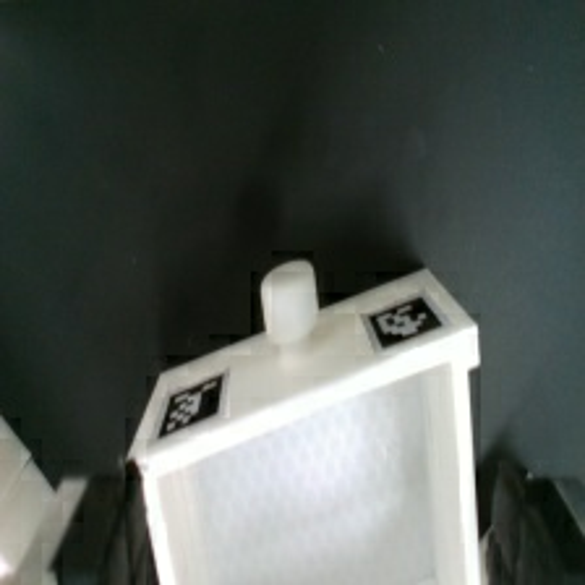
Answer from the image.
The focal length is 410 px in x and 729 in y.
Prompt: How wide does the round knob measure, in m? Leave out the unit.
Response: 0.018

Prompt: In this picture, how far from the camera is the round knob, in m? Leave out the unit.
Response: 0.135

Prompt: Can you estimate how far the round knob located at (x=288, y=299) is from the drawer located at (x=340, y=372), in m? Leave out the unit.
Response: 0.022

